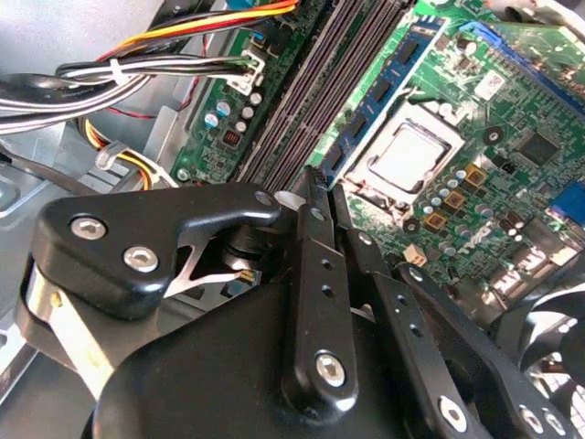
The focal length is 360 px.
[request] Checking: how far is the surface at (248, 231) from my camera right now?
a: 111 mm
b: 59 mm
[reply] a
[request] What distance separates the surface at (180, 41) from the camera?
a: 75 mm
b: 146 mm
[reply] b
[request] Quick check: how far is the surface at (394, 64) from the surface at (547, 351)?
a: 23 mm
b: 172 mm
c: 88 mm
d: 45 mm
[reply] b
